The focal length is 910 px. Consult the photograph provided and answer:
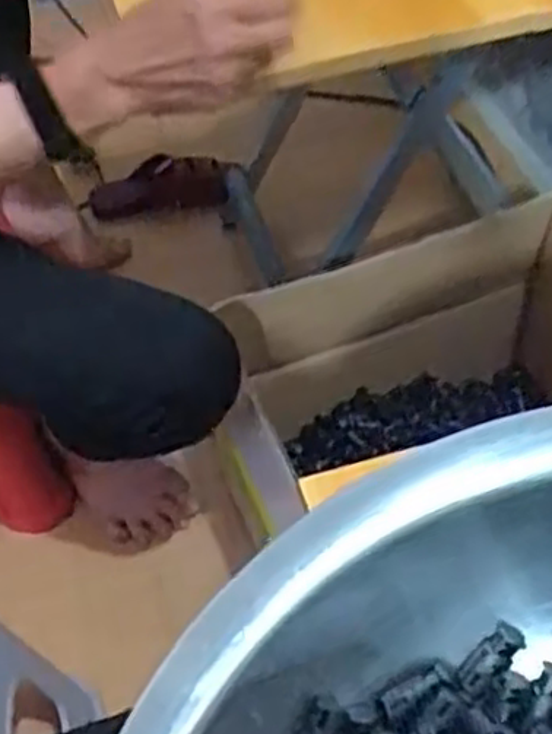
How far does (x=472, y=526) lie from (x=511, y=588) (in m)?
0.041

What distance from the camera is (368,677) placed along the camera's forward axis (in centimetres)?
32.6

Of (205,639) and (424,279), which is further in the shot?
(424,279)

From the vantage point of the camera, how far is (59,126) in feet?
1.883

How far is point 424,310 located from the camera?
963 millimetres

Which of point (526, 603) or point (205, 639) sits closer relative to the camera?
point (205, 639)

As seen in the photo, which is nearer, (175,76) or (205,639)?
(205,639)

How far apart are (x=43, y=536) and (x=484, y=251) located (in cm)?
56.0

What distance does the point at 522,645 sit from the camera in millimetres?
327

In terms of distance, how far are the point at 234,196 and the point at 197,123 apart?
0.169 m

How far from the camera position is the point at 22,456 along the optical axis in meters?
0.883

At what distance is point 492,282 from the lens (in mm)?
980

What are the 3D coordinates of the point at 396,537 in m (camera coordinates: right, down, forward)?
(0.039, 0.056, 0.299)

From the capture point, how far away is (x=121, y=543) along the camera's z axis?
1009 mm

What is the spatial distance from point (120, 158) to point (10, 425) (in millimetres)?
568

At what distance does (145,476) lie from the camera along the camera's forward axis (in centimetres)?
102.4

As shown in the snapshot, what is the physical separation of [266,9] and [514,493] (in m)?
0.394

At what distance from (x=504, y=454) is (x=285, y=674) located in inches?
4.14

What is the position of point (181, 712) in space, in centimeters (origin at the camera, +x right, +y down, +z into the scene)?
(-3.1, 11.2, 29.2)

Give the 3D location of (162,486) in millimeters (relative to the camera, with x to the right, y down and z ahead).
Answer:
(-129, 136, 1032)

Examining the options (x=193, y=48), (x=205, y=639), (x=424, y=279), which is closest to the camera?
(x=205, y=639)

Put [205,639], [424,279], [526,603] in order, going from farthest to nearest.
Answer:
[424,279], [526,603], [205,639]

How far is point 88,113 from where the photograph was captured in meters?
0.571
